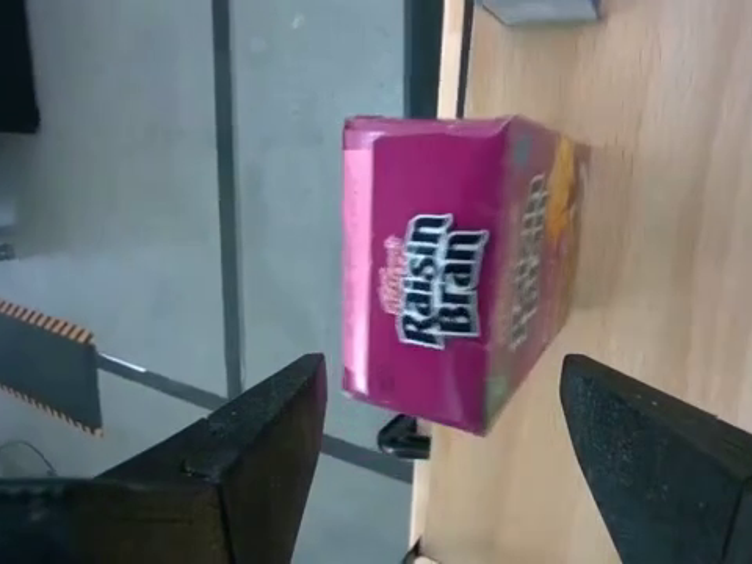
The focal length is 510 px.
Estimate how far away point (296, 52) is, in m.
1.416
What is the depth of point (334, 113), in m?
1.394
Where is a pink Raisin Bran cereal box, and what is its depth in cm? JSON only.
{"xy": [462, 187], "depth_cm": 10.9}
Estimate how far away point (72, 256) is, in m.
2.108
